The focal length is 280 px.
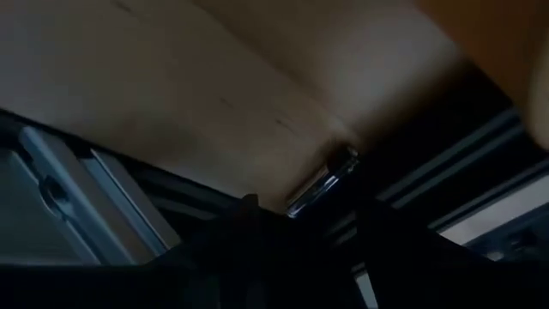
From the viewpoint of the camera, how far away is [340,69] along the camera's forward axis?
0.095 metres

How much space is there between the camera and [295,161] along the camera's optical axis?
0.123 m

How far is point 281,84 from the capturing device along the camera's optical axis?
0.308 ft

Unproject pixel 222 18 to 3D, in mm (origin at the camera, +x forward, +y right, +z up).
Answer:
(75, -15, 37)

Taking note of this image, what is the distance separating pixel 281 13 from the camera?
0.253 ft

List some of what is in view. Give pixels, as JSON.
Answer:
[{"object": "silvery battery", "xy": [330, 175]}]

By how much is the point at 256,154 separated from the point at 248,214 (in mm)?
34

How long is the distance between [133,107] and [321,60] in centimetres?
6.2

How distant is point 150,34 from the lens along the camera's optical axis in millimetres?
73

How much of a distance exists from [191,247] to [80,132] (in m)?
0.058

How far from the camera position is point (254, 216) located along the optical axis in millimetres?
89

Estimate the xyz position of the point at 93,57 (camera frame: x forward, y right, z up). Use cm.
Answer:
(7.4, -4.9, 2.6)

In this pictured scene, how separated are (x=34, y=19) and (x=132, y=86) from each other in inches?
0.99

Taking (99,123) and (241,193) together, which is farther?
(241,193)

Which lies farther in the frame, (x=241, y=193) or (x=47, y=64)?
(x=241, y=193)

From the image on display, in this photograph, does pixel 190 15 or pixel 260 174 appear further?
pixel 260 174

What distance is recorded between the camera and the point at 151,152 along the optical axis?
10.2cm

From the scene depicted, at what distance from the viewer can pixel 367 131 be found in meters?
0.119
